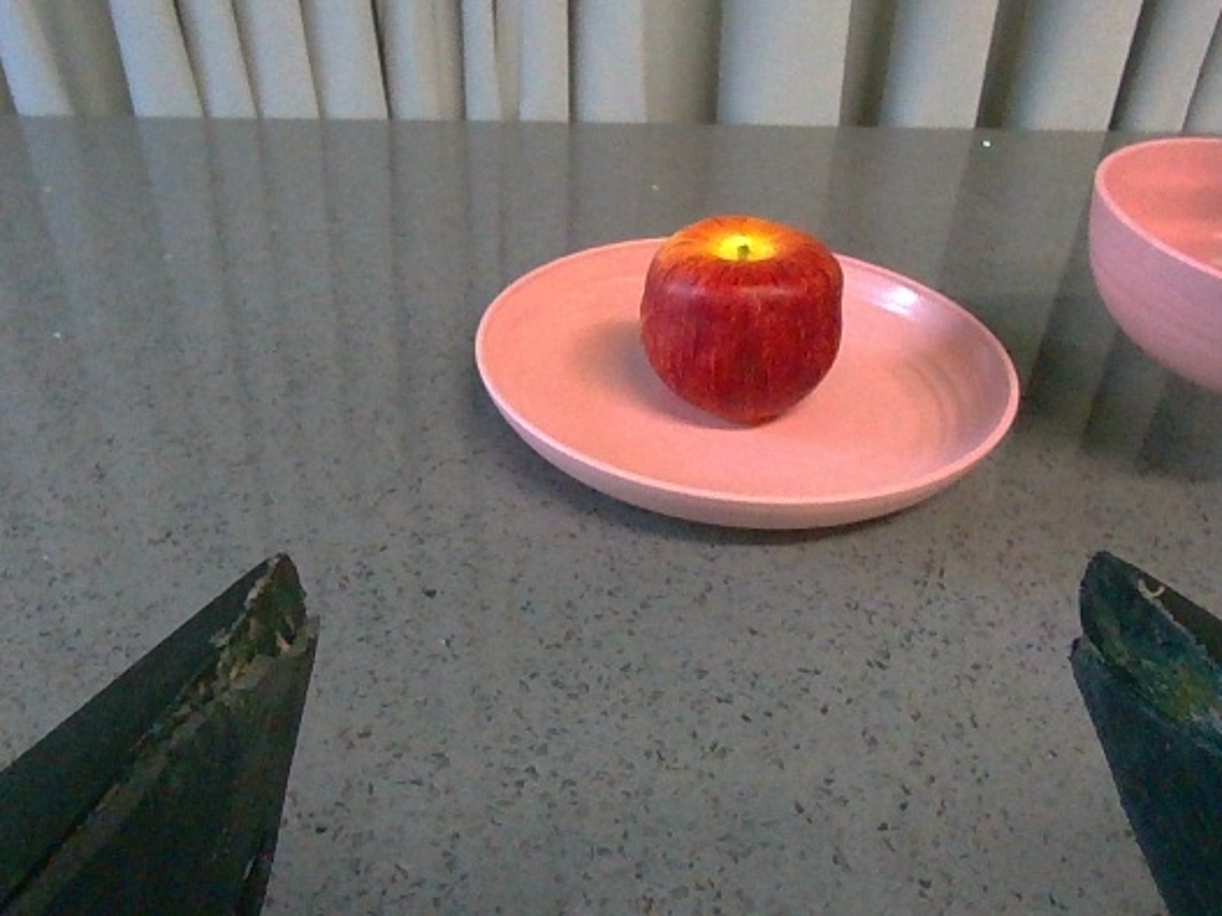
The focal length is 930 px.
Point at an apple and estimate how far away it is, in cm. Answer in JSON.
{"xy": [738, 321], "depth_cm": 30.3}
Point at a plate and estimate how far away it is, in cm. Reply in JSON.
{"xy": [907, 416], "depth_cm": 34.0}
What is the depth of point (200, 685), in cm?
7.6
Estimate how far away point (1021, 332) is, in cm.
41.7
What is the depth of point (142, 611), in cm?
25.4
